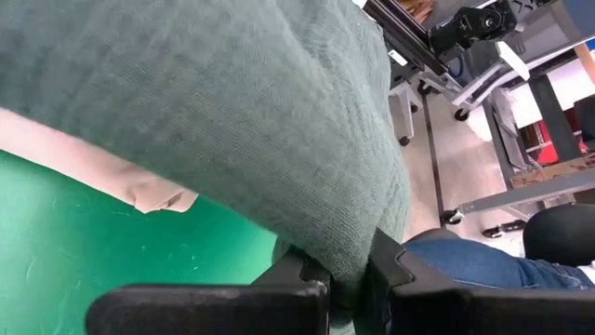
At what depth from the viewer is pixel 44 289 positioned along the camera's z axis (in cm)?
15.5

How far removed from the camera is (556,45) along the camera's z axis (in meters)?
1.560

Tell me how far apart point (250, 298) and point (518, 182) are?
7.386 feet

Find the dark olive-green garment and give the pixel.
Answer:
(232, 121)

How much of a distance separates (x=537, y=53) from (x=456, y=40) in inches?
59.60

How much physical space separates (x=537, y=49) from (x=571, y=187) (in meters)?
0.752

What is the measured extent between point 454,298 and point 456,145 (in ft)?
9.518

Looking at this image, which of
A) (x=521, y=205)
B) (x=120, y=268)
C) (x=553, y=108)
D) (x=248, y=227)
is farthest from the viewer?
(x=553, y=108)

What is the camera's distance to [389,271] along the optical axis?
0.204 feet

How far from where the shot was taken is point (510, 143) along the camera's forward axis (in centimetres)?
213.6

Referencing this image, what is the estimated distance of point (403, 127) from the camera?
2.058 meters

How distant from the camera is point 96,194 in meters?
0.184

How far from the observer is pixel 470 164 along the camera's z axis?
266.0cm

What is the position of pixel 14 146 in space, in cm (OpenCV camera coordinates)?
(-15.2, -1.3, 15.9)

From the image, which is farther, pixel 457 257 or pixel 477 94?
pixel 477 94

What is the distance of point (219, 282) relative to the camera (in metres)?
0.212

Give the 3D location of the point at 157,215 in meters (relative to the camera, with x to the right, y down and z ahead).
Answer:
(-0.096, 0.030, 0.203)

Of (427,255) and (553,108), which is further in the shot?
(553,108)
